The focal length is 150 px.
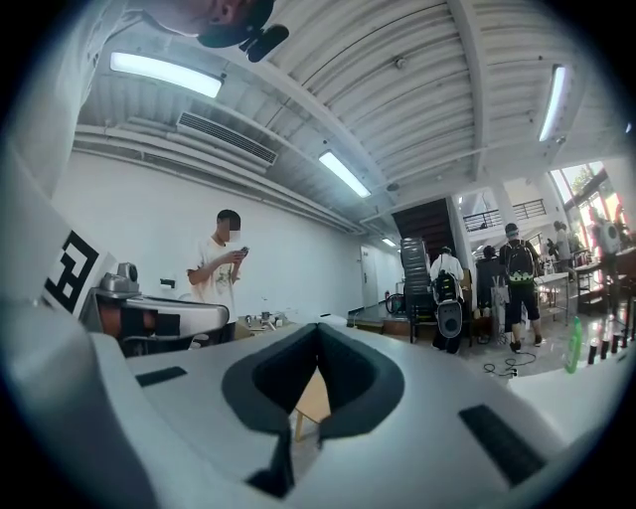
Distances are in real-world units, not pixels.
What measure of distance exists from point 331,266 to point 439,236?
2.893 metres

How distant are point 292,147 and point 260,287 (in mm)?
1886

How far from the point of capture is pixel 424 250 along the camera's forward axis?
2.644 meters

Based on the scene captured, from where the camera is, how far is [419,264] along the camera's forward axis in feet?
8.735

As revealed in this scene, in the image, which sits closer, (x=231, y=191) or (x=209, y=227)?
(x=209, y=227)

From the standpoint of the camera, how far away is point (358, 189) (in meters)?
2.161

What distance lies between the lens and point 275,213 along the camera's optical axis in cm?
252.1

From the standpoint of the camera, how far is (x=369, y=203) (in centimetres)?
310.4

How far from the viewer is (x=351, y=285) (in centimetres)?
380.3

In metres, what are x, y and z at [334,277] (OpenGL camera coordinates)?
(0.374, -0.597, -3.355)

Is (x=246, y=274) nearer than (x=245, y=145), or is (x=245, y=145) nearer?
(x=245, y=145)

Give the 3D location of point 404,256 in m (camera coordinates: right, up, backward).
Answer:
(1.833, -0.114, -2.901)

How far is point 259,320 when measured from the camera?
1673mm

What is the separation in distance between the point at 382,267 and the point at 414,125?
4.940 meters

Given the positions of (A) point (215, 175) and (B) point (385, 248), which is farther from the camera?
(B) point (385, 248)

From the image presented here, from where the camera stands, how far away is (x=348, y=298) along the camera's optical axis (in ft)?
11.856

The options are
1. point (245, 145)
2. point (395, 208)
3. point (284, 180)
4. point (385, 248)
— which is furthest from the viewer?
point (385, 248)

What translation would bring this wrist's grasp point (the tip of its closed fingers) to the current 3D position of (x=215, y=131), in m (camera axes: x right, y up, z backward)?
(-1.095, 1.340, -1.055)

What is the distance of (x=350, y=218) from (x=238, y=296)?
3.152 m

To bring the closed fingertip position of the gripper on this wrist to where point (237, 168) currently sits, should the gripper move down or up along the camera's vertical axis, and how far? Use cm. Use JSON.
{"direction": "up", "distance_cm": 107.9}

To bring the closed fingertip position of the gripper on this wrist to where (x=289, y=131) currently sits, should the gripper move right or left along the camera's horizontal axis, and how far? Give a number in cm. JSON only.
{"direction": "left", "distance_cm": 33.2}

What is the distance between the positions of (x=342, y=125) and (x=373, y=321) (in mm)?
3386

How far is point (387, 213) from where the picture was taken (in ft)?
10.053

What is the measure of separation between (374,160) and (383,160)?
143 mm

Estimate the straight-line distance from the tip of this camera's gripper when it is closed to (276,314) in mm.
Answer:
1825

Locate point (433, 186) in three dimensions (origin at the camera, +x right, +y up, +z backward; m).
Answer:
(2.222, 1.251, -2.325)

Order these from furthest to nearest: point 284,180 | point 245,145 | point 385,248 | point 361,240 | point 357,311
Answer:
point 385,248 > point 361,240 > point 357,311 > point 284,180 > point 245,145
